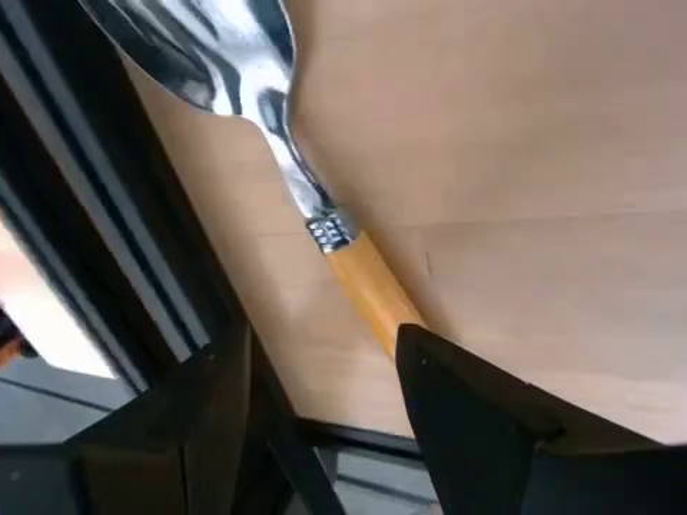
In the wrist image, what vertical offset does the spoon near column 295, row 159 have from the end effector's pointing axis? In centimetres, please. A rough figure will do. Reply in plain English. Shift 4 cm up to line up.
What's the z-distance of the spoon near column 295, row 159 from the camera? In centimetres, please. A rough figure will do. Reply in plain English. The depth is 11 cm.
